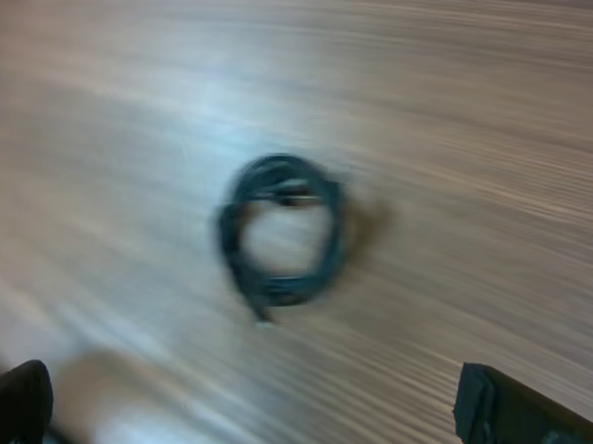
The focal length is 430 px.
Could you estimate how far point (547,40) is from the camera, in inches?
13.2 inches
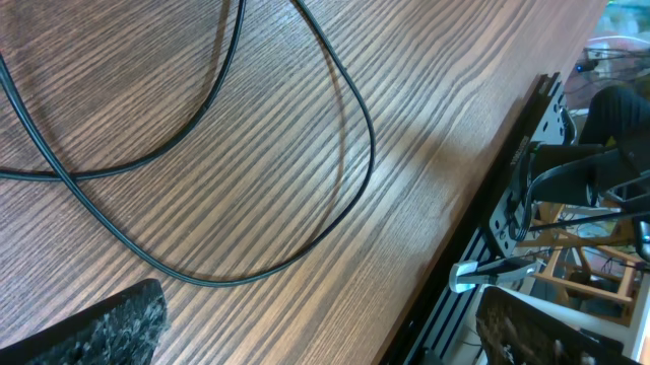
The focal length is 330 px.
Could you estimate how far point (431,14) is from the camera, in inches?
10.9 inches
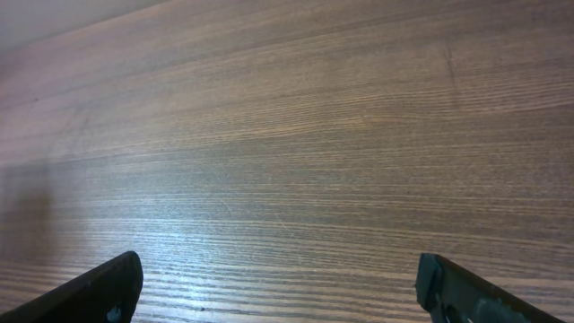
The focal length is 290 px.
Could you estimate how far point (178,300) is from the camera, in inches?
8.2 inches
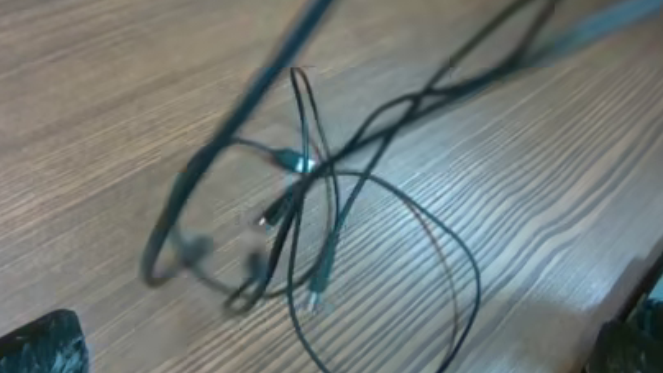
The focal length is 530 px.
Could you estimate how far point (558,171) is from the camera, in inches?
22.1 inches
